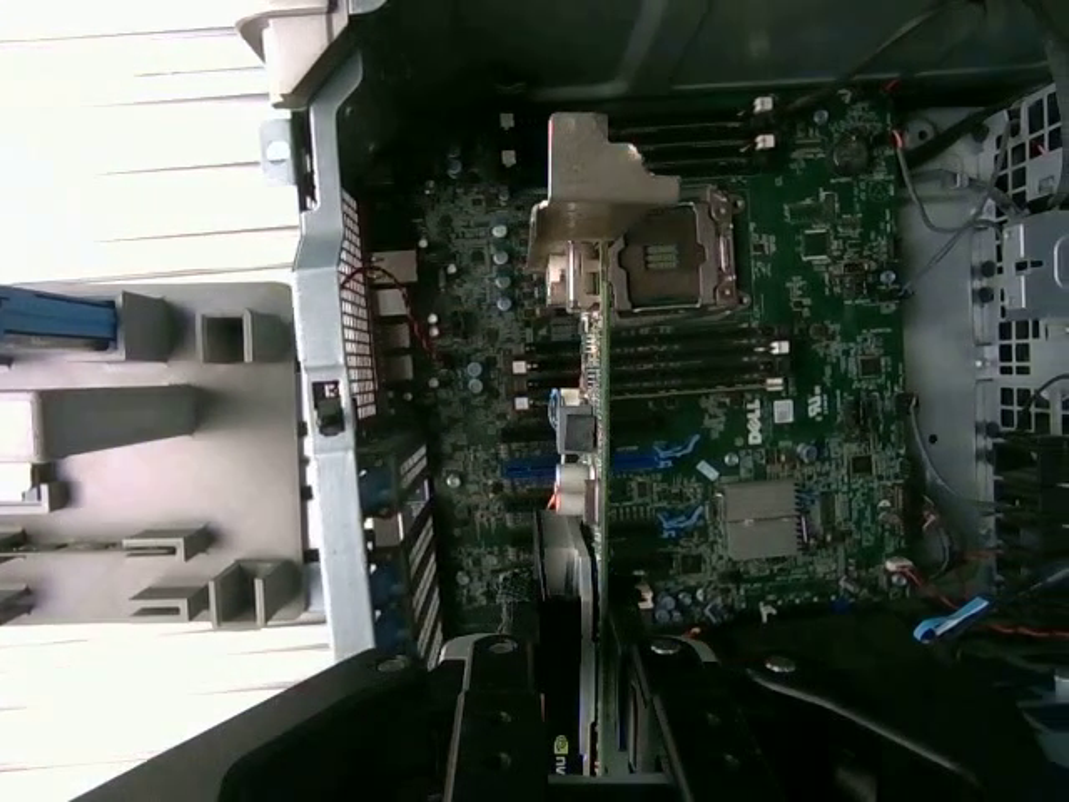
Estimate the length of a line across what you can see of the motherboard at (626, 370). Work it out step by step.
True size: about 27.9 cm
Edges: (426, 381), (901, 356)
Size in the image = sqrt((901 - 426)^2 + (381 - 356)^2) = 476 px
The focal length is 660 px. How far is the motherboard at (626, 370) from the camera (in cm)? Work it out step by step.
Depth = focal length * true size / size in the image = 660 * 27.9 / 476 = 38.7 cm
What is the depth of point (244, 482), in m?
0.40
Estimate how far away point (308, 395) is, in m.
0.23
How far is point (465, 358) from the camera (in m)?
0.38
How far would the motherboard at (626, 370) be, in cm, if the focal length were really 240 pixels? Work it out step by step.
Depth = focal length * true size / size in the image = 240 * 27.9 / 476 = 14.1 cm
